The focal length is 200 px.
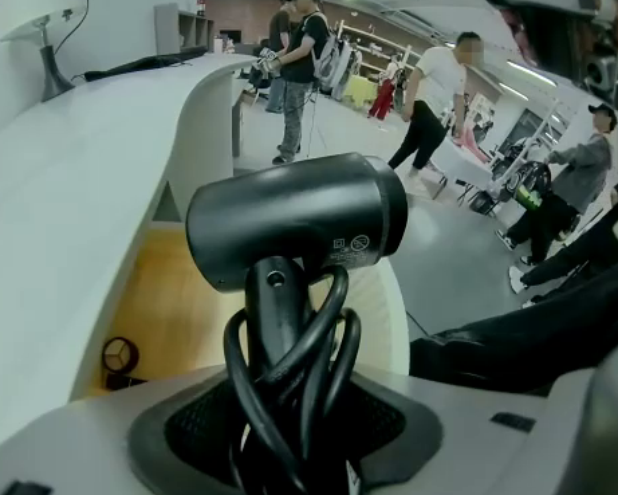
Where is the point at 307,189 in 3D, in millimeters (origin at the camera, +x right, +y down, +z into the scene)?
(0, -31, 108)

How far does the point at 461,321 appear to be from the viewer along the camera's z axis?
3.987 feet

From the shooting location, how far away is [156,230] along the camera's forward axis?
0.216 m

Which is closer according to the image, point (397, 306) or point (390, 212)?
point (390, 212)

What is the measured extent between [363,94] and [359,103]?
0.714 ft

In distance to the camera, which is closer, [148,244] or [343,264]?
[343,264]

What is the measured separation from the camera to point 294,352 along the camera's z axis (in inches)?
3.25

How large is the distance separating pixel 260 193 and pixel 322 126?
3.217 m

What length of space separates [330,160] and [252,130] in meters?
2.602

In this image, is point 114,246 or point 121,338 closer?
point 114,246

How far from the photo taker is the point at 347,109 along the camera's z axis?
11.934ft

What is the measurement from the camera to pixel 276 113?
273.7 cm

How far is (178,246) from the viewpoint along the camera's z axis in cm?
24.4

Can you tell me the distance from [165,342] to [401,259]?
145.4 cm

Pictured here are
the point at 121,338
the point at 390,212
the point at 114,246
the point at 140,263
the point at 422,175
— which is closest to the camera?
the point at 114,246

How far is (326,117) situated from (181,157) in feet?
10.376

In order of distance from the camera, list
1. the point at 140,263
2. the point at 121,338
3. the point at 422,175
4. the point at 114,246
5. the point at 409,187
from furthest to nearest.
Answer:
the point at 422,175 > the point at 409,187 > the point at 140,263 > the point at 121,338 > the point at 114,246

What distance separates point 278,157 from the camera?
1.902m

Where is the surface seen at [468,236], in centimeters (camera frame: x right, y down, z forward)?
(165.3, -13.9, 186.1)

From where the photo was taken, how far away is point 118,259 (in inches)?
2.29

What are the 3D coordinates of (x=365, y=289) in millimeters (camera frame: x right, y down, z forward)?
(54, 39, 190)

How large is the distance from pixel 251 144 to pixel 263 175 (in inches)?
89.78

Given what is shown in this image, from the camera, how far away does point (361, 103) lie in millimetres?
3832
